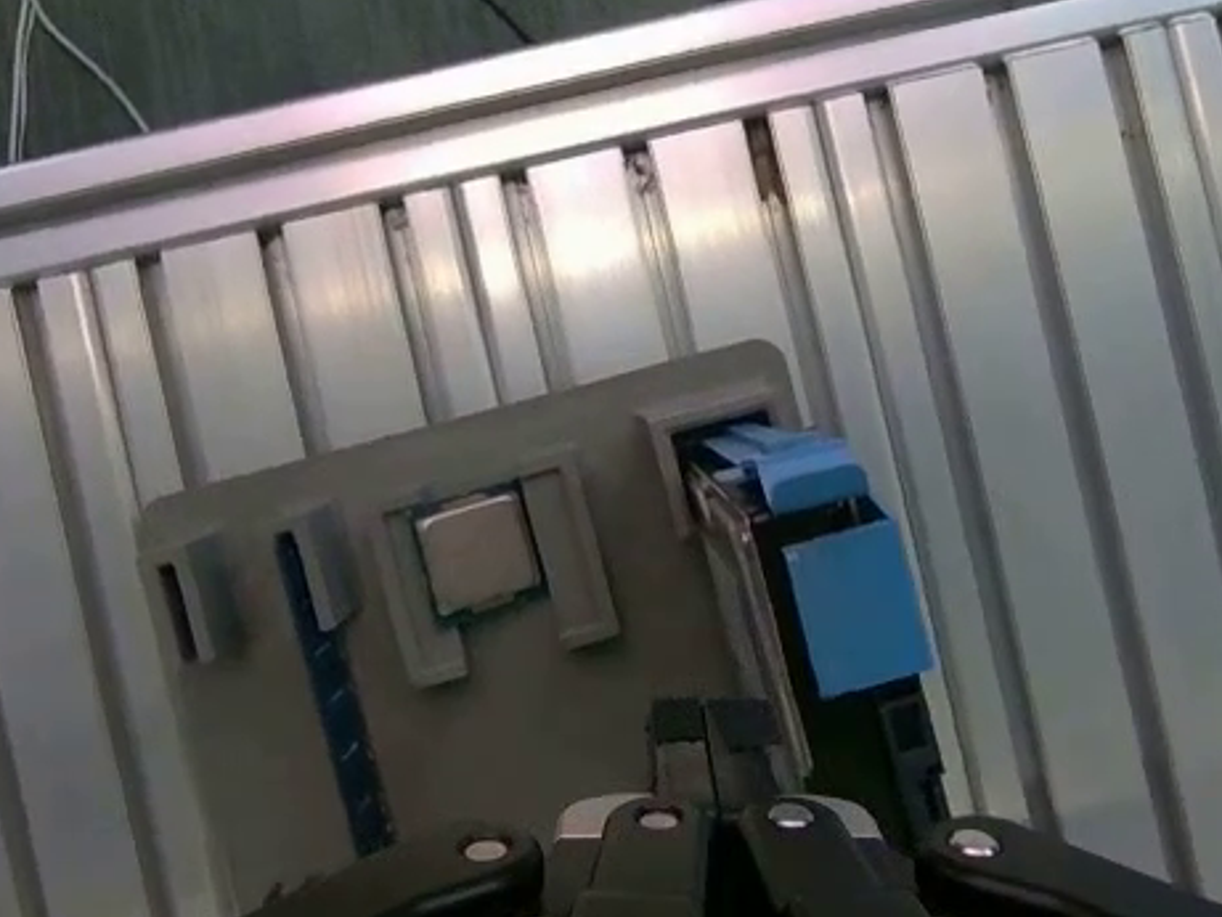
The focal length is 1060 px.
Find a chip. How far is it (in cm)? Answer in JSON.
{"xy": [473, 557], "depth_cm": 31.5}
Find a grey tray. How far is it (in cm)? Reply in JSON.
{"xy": [234, 785], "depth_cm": 32.5}
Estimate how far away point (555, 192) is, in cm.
33.8
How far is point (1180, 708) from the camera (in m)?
0.337
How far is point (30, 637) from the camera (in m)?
0.331
